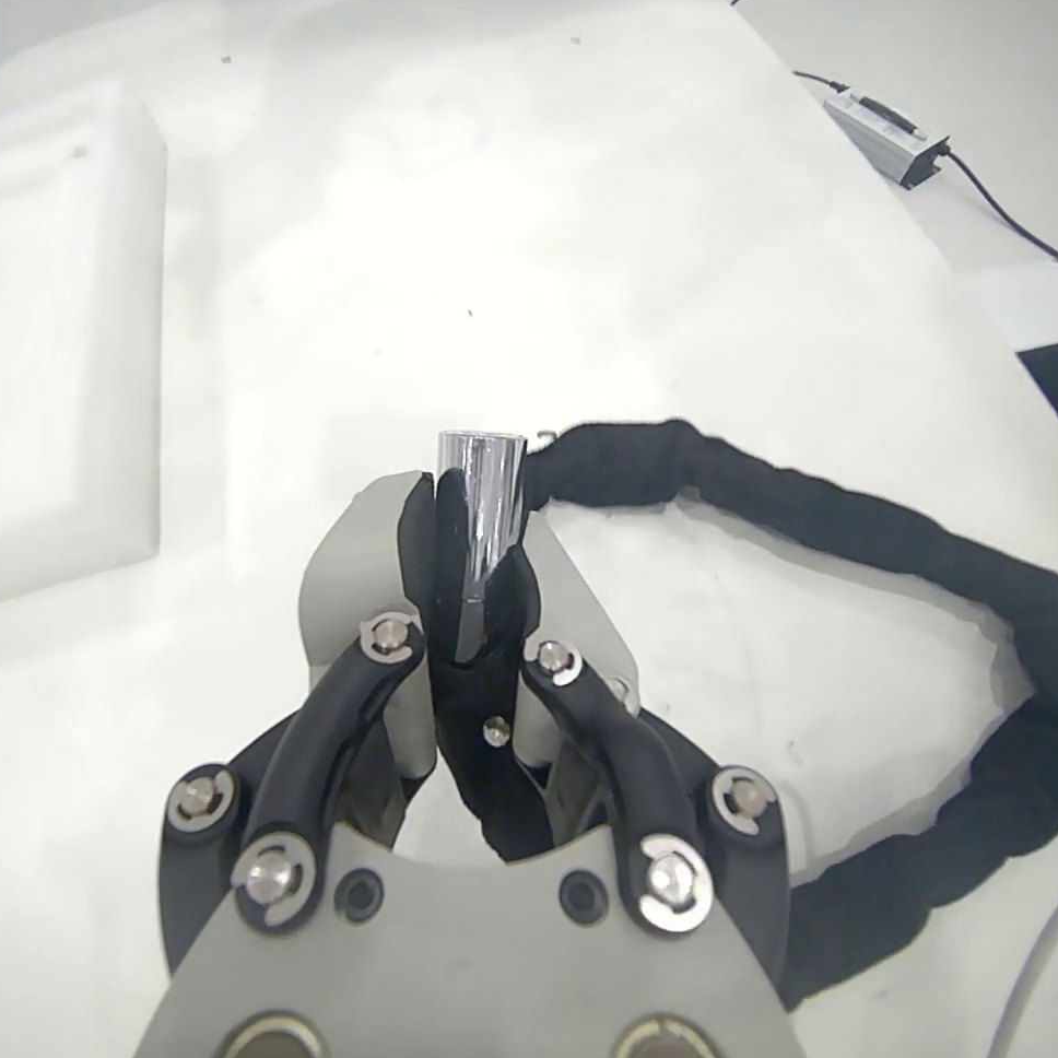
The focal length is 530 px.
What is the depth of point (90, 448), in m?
0.188
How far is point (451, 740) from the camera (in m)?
0.114
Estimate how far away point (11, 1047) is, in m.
0.145
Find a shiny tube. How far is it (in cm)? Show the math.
Pixel: (478, 468)
Edge pixels: (471, 659), (482, 433)
Size in the image = sqrt((482 - 471)^2 + (659 - 433)^2) = 226 px
True size ≈ 4.8 cm
Depth = focal length * true size / size in the image = 530 * 4.8 / 226 = 11.3 cm
